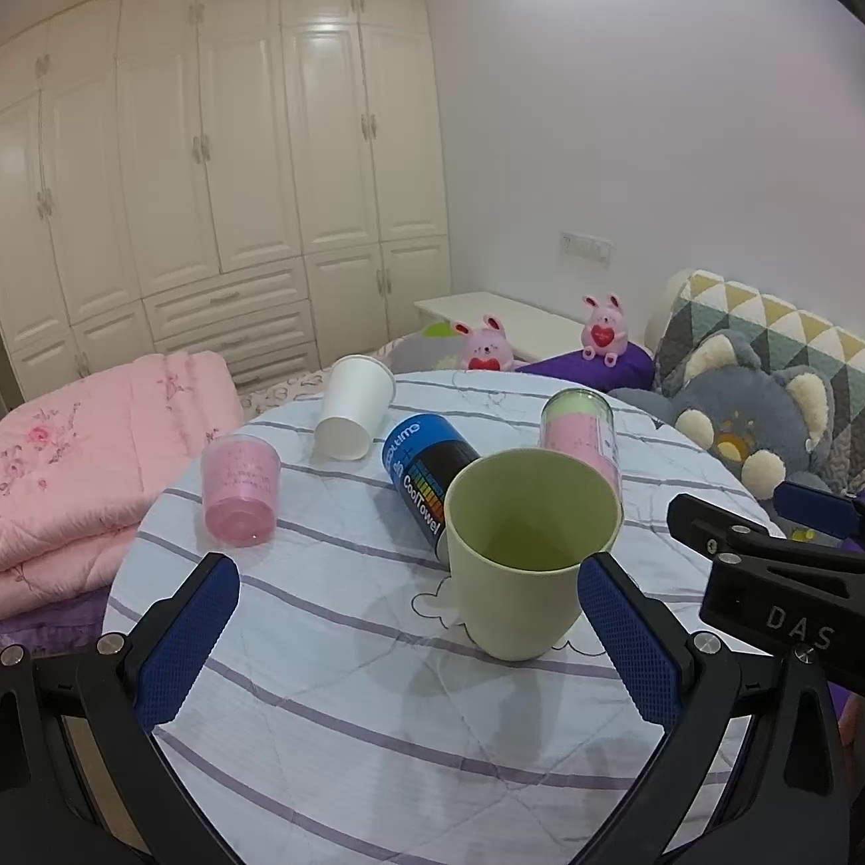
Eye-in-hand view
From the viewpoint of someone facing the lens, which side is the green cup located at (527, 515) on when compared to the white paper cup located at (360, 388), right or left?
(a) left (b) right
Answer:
a
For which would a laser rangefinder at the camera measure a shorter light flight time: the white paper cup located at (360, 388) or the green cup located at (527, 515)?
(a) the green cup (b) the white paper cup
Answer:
a
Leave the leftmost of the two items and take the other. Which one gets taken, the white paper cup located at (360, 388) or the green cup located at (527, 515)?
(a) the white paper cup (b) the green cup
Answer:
b
